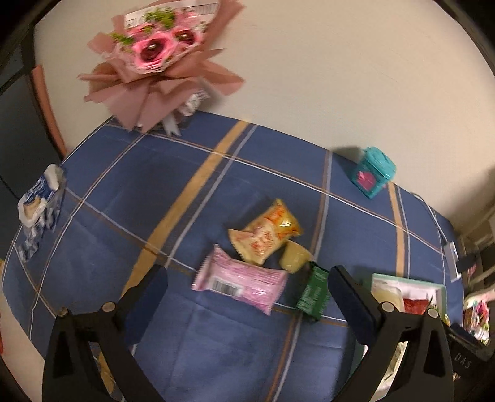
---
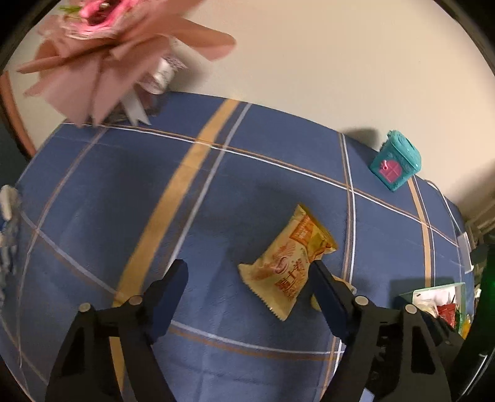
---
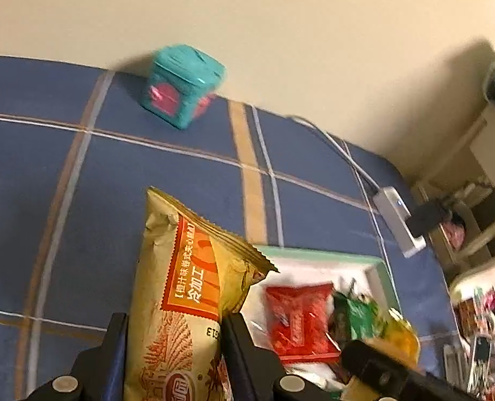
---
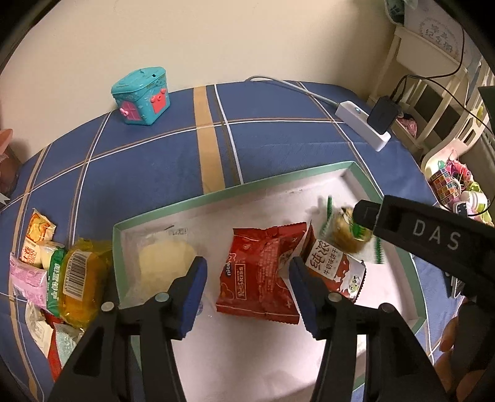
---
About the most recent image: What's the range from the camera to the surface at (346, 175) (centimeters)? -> 23.1 cm
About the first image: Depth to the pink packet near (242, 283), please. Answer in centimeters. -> 21.3 cm
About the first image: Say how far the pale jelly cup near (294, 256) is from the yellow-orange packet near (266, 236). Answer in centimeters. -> 4.8 cm
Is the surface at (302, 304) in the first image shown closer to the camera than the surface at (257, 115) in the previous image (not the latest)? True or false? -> true
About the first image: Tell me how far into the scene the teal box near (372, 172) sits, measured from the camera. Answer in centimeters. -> 32.5 cm
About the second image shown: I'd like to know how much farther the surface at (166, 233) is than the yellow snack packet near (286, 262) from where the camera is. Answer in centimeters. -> 3.1 cm
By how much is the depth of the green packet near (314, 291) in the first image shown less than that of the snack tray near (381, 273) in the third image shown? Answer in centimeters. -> 18.1 cm
